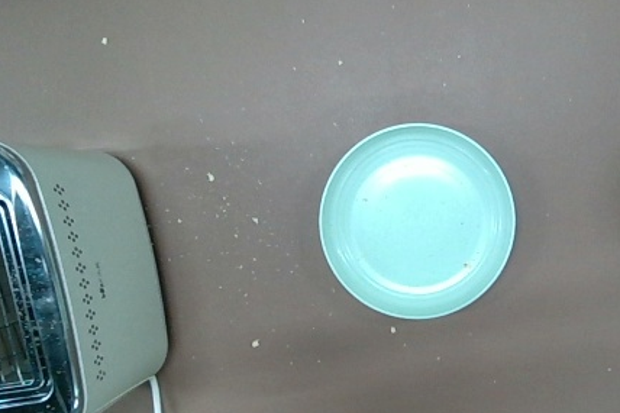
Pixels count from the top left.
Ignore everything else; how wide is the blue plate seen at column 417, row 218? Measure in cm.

19.8 cm.

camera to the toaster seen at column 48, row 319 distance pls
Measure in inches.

16.9 in.

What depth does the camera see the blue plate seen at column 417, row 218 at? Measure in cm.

58.7 cm.

